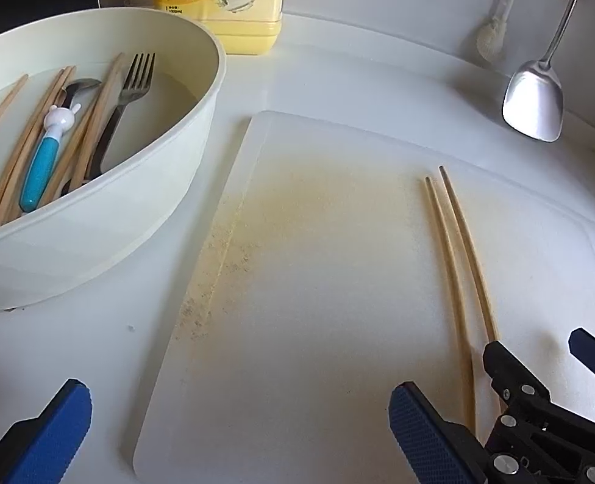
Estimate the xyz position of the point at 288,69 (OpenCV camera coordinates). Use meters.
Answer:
(-0.005, -0.181, 0.364)

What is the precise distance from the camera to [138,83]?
263 mm

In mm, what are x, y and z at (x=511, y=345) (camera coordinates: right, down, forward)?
(130, 57, 192)

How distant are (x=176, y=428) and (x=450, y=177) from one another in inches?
10.11

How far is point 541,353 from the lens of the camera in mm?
193

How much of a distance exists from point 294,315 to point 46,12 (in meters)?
0.436

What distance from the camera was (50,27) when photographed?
0.817 ft

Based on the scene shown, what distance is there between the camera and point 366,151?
0.274 meters

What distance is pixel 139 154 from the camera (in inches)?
5.44

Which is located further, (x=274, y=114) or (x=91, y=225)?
(x=274, y=114)

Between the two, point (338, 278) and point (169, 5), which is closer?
point (338, 278)

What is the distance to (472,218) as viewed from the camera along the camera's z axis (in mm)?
252

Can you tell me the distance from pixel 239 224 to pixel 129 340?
88 mm

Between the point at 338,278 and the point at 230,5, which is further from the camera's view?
the point at 230,5

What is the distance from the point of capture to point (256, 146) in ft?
0.844

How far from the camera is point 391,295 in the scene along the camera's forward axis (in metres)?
0.197

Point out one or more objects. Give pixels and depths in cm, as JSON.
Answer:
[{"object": "white brush", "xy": [494, 36], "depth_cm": 37.0}, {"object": "white bench", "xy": [302, 66], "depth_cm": 37.4}, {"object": "dark metal fork", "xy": [126, 96], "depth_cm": 25.3}, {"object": "white oval plastic basin", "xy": [144, 213], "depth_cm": 16.7}, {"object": "blue-and-white handled utensil", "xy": [43, 164], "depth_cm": 18.4}]

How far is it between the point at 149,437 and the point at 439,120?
0.371 metres
